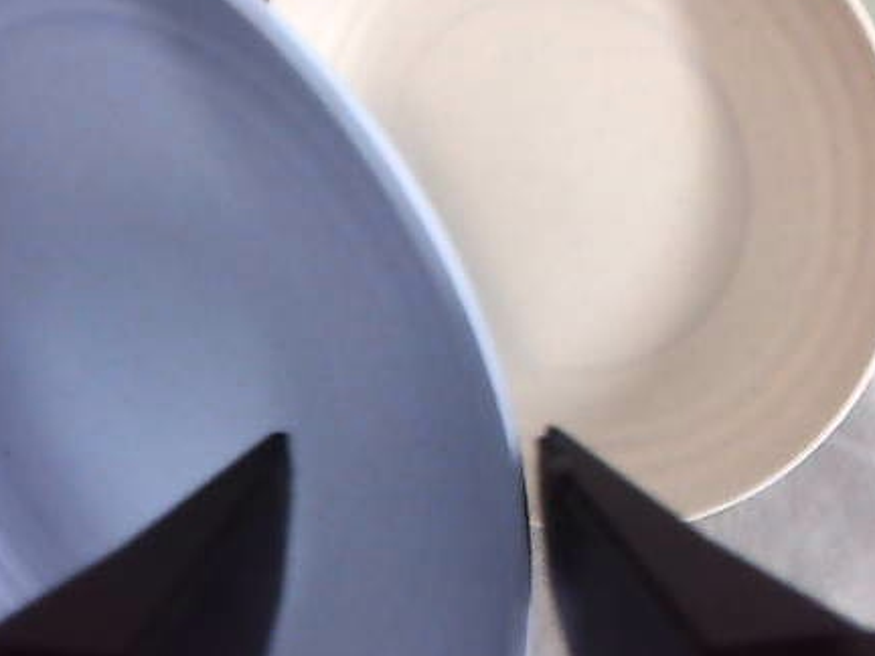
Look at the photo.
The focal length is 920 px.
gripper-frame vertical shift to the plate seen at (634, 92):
Up 3.1 centimeters.
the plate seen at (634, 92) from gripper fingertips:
15.2 centimeters.
